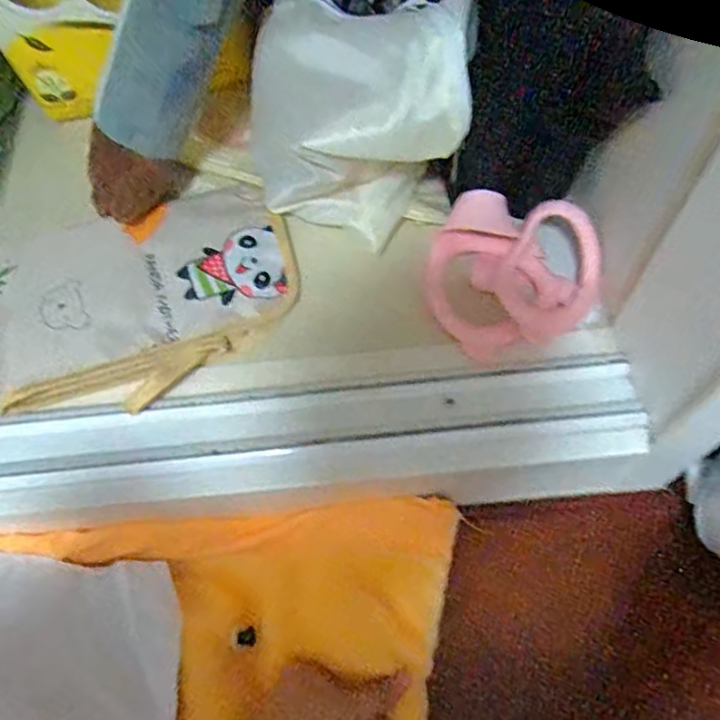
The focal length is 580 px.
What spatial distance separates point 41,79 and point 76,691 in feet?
1.735

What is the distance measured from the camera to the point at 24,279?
1.490 ft

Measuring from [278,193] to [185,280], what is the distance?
0.109m

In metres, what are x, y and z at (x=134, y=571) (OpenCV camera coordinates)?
(-0.171, 0.160, 0.441)

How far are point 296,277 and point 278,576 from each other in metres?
0.237

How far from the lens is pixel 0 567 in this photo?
1.381ft

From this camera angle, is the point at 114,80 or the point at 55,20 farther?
the point at 55,20

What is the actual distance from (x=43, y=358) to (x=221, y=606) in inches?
8.89

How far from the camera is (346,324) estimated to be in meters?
0.462

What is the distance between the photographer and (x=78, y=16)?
508 millimetres

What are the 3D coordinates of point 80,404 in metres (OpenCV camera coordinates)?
(-0.205, 0.032, 0.423)

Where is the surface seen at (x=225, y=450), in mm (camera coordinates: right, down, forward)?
(-96, 65, 412)

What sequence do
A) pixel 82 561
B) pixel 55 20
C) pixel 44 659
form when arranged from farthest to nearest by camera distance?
pixel 55 20 → pixel 82 561 → pixel 44 659

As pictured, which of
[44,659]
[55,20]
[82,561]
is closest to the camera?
[44,659]

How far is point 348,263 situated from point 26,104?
402 mm

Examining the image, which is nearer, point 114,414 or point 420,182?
point 114,414

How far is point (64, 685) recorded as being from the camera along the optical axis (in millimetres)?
388

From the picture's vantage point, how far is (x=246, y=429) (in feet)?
1.371

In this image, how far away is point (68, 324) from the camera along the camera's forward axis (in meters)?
0.441

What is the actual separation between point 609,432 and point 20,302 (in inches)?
17.76

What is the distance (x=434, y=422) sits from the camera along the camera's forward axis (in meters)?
0.421

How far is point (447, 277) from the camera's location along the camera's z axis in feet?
1.509

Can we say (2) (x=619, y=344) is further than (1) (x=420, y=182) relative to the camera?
No
